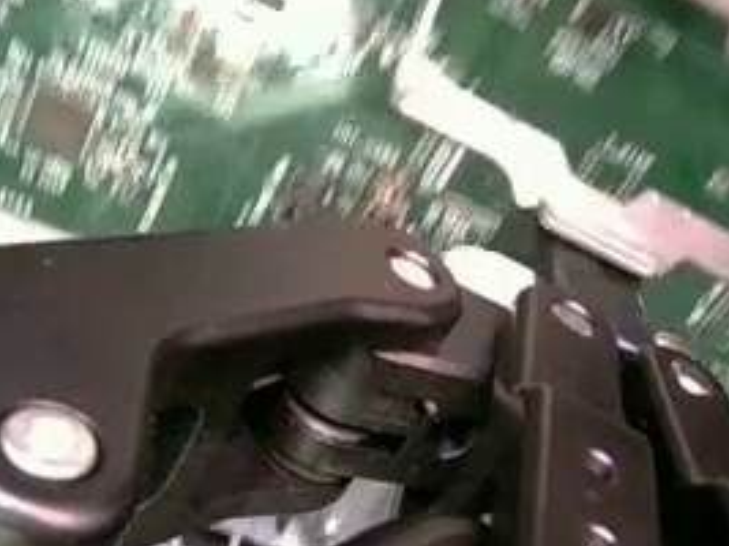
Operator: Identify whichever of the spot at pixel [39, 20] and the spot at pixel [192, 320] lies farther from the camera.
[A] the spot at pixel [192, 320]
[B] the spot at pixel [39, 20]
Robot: B
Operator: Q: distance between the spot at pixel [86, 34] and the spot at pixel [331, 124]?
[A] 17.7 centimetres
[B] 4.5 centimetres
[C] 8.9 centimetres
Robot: B
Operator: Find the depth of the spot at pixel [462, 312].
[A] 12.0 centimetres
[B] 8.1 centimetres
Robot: A
